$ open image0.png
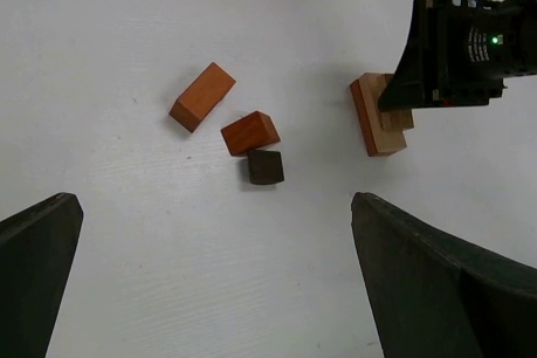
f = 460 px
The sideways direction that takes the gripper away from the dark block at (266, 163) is left.
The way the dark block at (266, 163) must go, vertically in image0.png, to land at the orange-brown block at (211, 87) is up.
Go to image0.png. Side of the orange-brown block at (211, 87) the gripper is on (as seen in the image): right
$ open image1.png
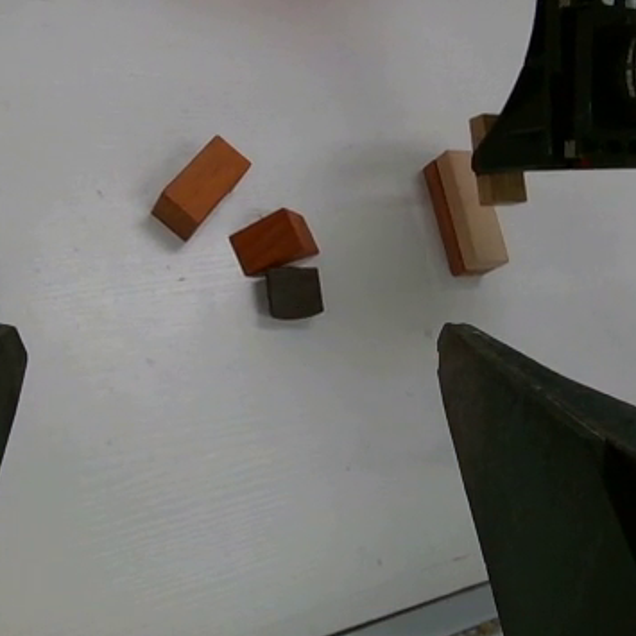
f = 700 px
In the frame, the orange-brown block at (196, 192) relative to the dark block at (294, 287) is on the left.
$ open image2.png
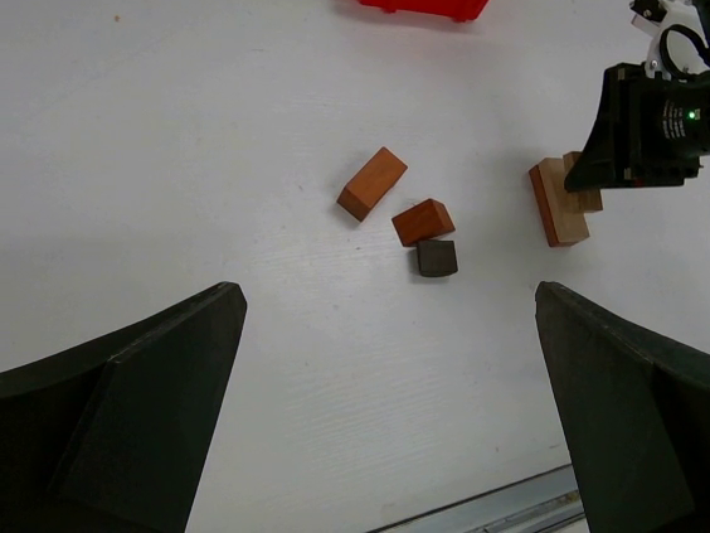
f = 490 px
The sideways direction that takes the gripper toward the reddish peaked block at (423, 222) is right.
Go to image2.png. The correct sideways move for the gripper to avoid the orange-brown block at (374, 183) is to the right.
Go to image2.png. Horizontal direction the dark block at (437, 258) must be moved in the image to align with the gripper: left.
